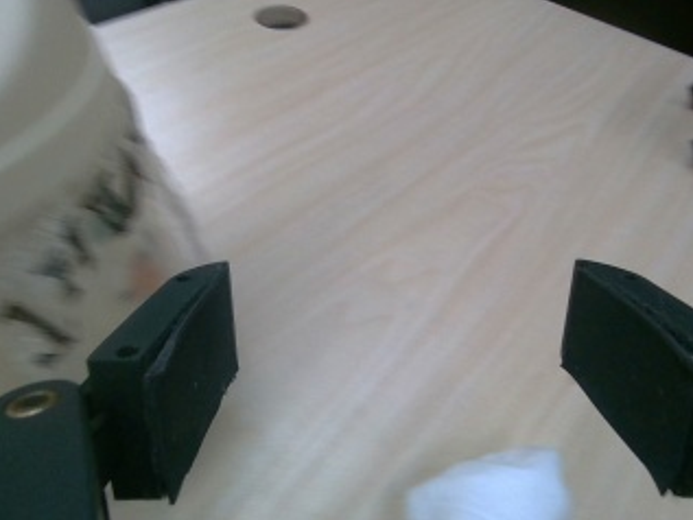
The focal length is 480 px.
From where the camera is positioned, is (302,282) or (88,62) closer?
(88,62)

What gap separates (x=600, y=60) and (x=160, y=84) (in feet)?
1.250

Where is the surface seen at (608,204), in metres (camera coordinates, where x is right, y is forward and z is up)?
(0.172, 0.306, 0.036)

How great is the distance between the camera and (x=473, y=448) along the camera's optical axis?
0.670 ft

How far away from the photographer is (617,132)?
0.358 meters

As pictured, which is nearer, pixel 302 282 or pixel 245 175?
pixel 302 282

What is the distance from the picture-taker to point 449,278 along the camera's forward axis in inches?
10.26

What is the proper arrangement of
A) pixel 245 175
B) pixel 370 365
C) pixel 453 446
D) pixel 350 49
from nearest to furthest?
pixel 453 446 < pixel 370 365 < pixel 245 175 < pixel 350 49

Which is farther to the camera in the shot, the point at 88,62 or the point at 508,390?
the point at 508,390

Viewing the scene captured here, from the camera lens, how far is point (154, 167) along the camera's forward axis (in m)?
0.165

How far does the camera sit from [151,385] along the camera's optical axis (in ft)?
0.214

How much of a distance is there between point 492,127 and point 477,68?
8.3 centimetres

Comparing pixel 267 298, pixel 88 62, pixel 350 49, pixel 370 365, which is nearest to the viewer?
pixel 88 62

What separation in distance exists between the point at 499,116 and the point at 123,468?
0.356 m

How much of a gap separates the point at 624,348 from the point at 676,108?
40.5cm

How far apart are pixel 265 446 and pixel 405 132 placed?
0.767ft

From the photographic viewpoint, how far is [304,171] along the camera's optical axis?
0.307 metres

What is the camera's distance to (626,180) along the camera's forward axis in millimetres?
323

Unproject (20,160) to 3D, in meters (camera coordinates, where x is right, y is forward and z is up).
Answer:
(-0.071, 0.105, 0.022)

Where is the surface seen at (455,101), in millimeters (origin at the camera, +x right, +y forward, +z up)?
(85, 368, 124)

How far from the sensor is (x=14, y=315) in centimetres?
11.1

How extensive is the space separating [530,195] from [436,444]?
17.9 centimetres

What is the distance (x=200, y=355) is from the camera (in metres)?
0.080
